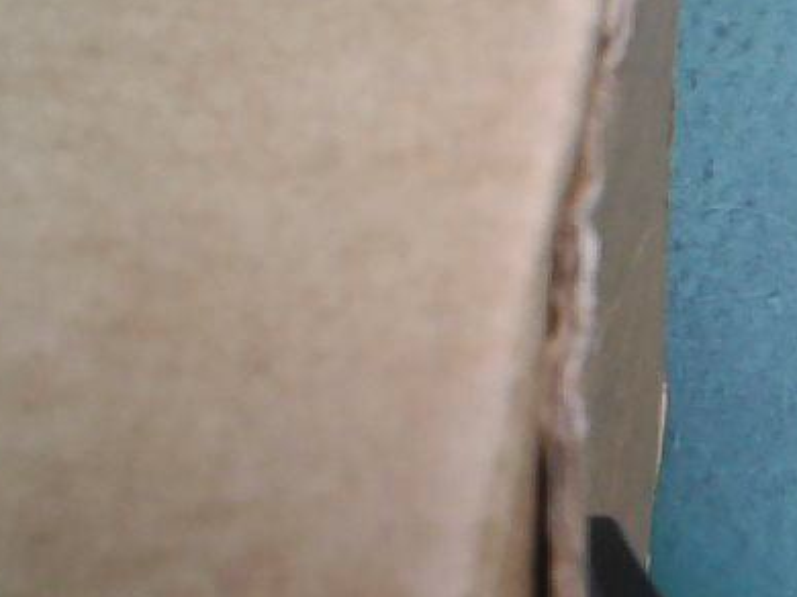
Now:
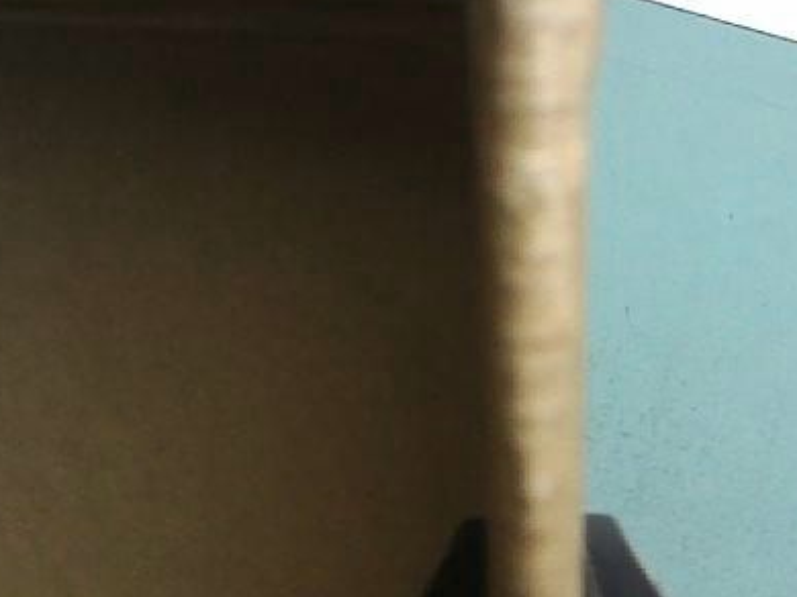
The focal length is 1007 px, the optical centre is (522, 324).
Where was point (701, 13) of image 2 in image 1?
out of view
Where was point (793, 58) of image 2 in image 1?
out of view
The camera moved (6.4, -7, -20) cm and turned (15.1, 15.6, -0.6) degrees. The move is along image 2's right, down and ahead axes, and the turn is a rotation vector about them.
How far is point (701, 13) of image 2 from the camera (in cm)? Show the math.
Match in image 1: out of view, so can't triangulate
Depth ≈ 63.7 cm
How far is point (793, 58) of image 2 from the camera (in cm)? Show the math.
Match in image 1: out of view, so can't triangulate
Depth ≈ 62.7 cm
